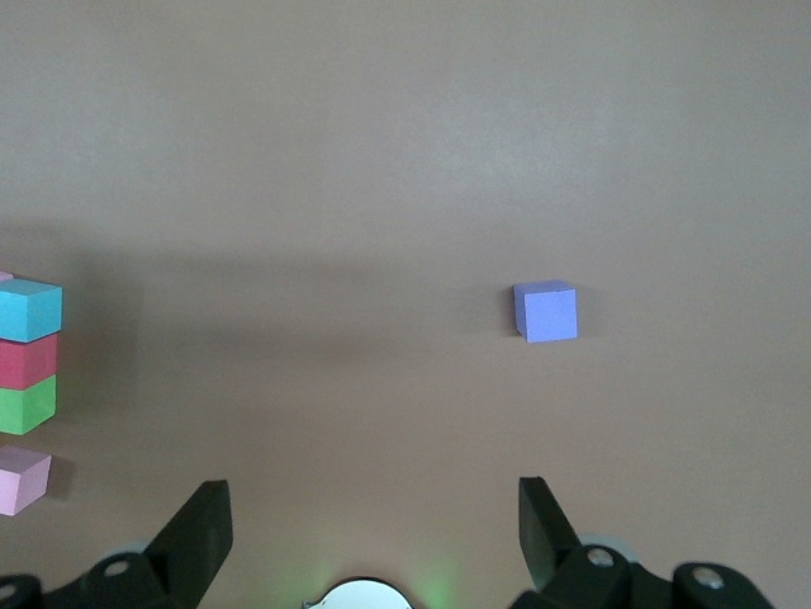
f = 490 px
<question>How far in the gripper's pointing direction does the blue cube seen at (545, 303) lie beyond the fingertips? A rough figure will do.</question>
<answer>Approx. 0.41 metres.</answer>
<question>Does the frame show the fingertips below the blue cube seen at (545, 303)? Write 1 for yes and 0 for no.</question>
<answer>1.</answer>
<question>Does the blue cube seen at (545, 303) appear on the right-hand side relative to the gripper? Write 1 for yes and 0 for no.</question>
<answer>1</answer>
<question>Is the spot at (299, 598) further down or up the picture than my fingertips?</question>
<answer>Down.</answer>
